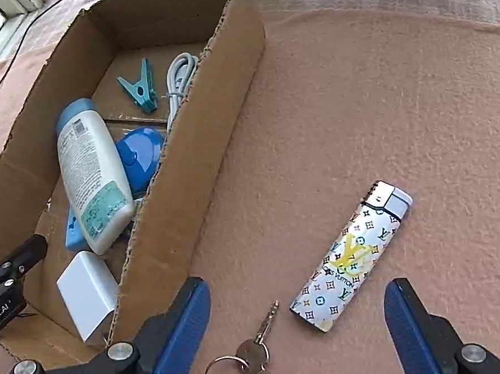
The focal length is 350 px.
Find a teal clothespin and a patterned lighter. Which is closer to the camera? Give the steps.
Teal clothespin: pixel (142, 92), depth ≈ 23.7 cm
Patterned lighter: pixel (333, 284), depth ≈ 16.4 cm
Depths: 16.4 < 23.7
Answer: patterned lighter
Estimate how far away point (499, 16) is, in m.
0.220
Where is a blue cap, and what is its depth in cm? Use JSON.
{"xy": [83, 104], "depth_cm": 22.3}
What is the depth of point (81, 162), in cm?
18.3
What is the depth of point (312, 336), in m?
0.166
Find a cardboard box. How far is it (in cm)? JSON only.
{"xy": [202, 16], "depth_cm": 23.3}
